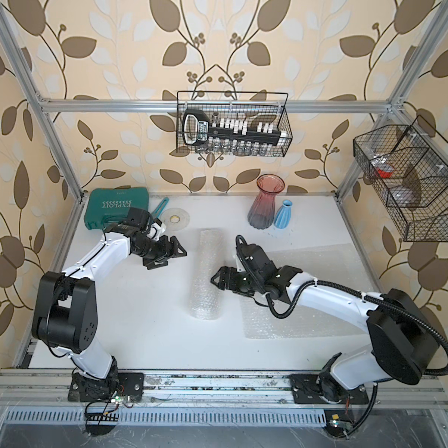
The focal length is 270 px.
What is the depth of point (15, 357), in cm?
85.5
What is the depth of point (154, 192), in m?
1.265
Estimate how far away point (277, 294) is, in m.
0.628
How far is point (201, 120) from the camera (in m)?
0.831
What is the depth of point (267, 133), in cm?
83.7
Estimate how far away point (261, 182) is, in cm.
99.6
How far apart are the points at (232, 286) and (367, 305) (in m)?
0.348
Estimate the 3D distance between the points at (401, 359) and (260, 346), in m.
0.464
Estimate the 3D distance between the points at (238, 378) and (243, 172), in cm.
76.9
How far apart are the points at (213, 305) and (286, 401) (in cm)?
31.4
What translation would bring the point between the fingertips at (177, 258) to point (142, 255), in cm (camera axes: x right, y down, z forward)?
-9.3, -2.5, -11.0
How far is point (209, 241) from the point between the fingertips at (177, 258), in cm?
14.8
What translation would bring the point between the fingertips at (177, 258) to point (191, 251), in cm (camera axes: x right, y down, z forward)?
4.5, -0.6, 15.2
